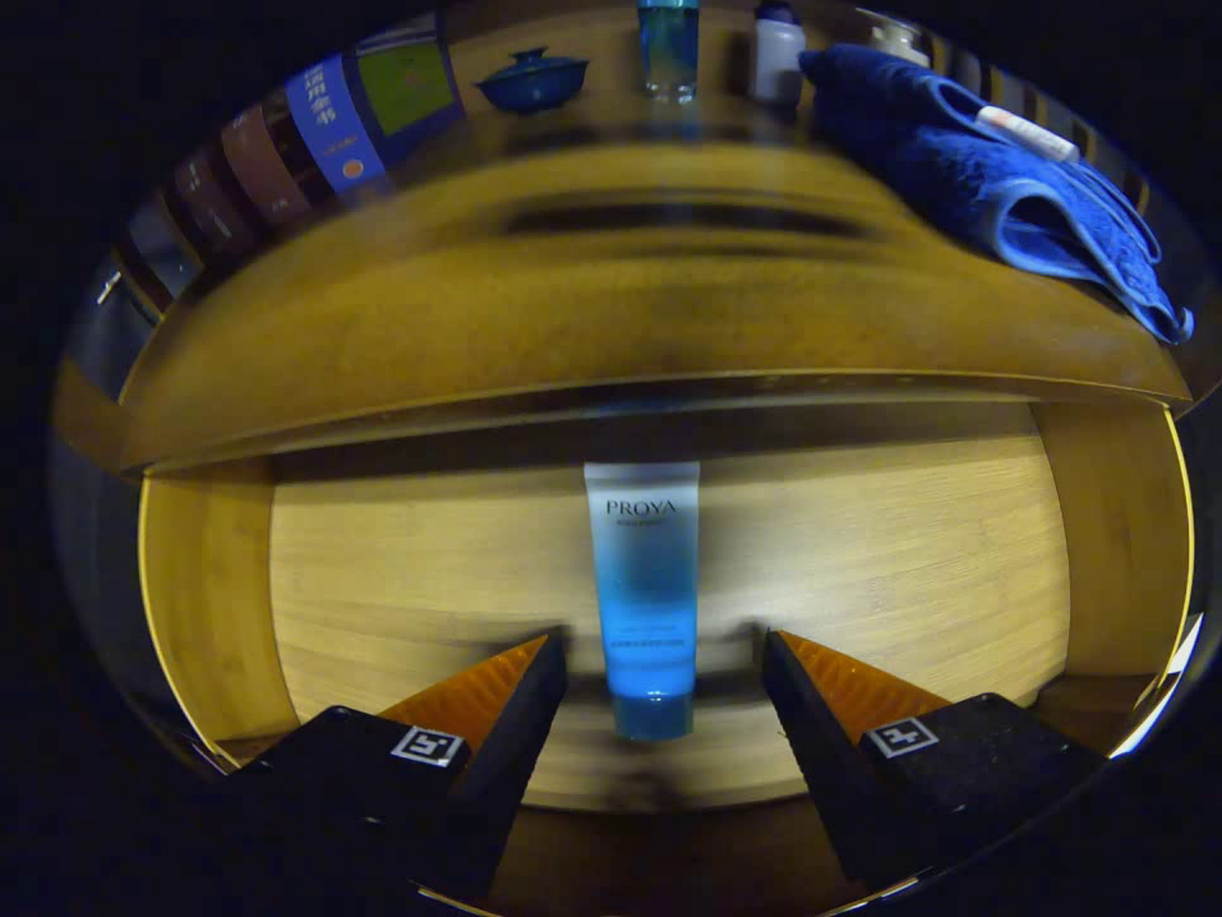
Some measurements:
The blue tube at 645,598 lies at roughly 13.1 cm from the camera.
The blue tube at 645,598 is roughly 3.3 cm across.
